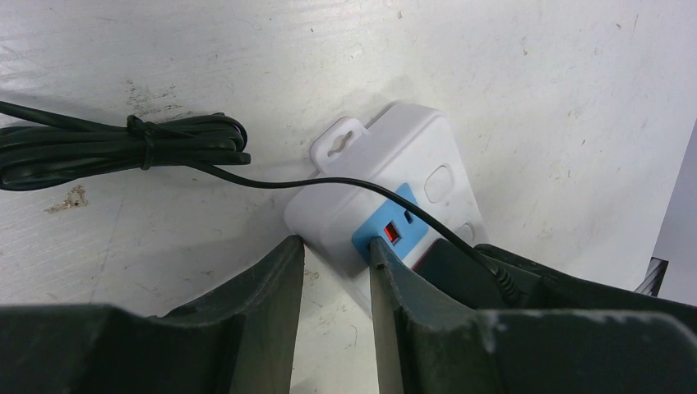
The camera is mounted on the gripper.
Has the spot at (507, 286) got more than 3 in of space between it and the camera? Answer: yep
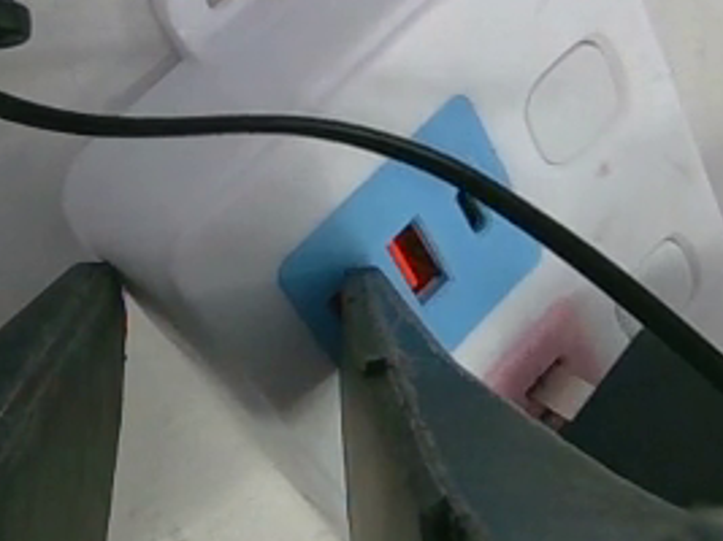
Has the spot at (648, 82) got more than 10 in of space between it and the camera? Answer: nope
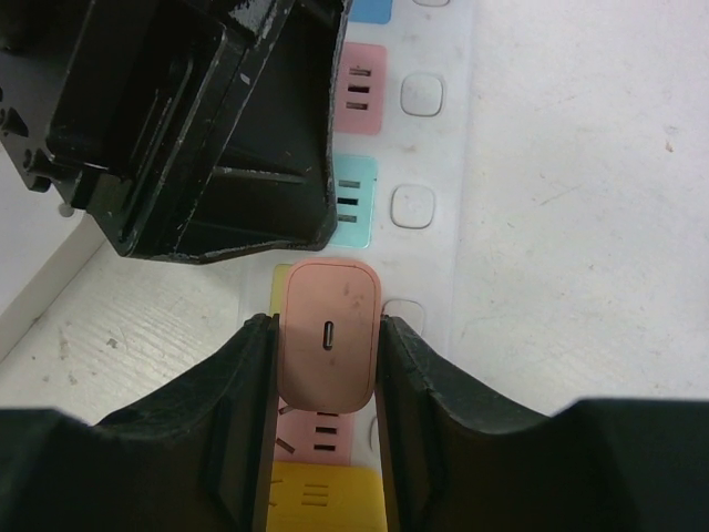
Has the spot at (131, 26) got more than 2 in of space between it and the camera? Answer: yep
